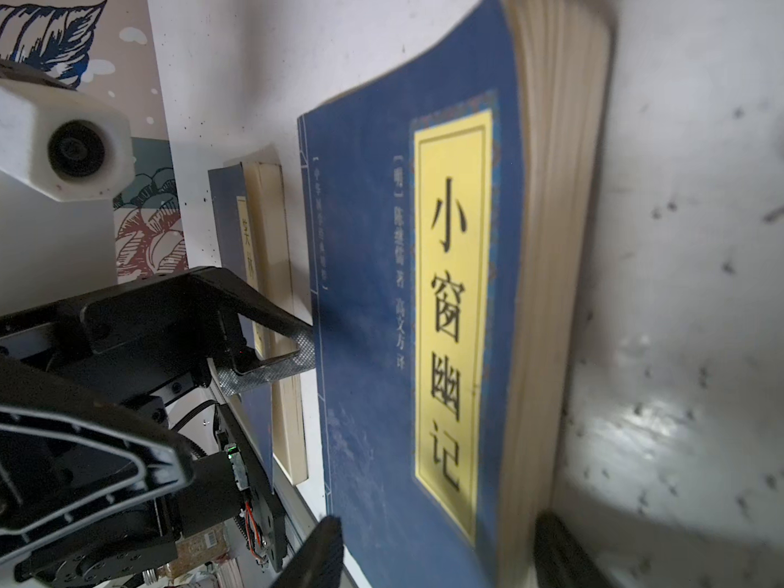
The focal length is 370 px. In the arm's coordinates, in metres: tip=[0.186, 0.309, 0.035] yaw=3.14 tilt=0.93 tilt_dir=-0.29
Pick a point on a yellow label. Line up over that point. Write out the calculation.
Yellow label: at (451, 147)
Spot straight below the gripper: (456, 521)
Gap right in the image ≈ 0.000 m
Gap up in the image ≈ 0.086 m
Image right, in the arm's axes = (cos(yaw), sin(yaw)) = (cos(3.14), sin(3.14)) = (-1.000, 0.002)
Image up, in the arm's axes = (-sin(yaw), cos(yaw)) = (-0.002, -1.000)
Move = gap right · image right + gap up · image up = 0.000 · (-1.000, 0.002) + 0.086 · (-0.002, -1.000) = (0.000, -0.086) m
New position = tip + move = (0.186, 0.309) + (0.000, -0.086) = (0.186, 0.223) m
Distance to move = √(0.000² + (-0.086)²) = 0.086 m
Lined up before moving (within 0.02 m)? 0.086 ≥ 0.02, so no
